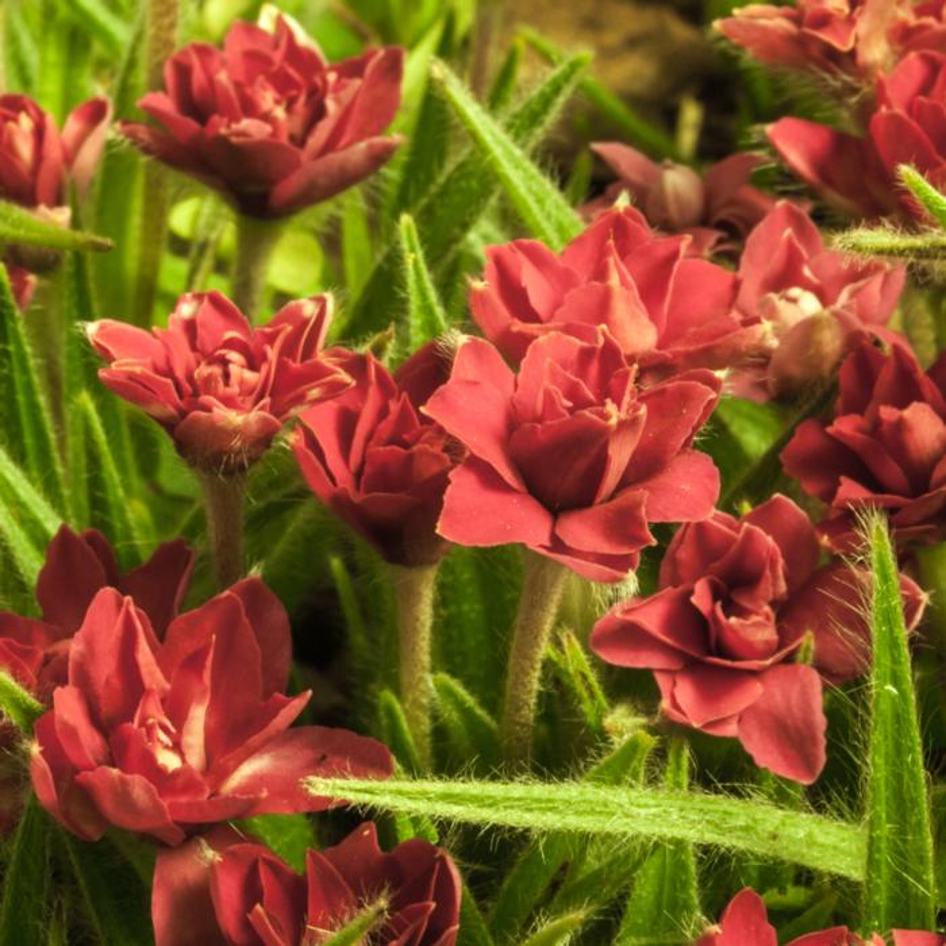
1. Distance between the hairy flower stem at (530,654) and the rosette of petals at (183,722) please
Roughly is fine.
0.03 m
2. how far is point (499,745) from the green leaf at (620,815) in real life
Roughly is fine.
0.03 m
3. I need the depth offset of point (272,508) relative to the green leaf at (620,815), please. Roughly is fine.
0.05 m
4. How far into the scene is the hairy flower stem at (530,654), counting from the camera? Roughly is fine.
0.22 m
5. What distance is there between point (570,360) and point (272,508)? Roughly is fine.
0.05 m
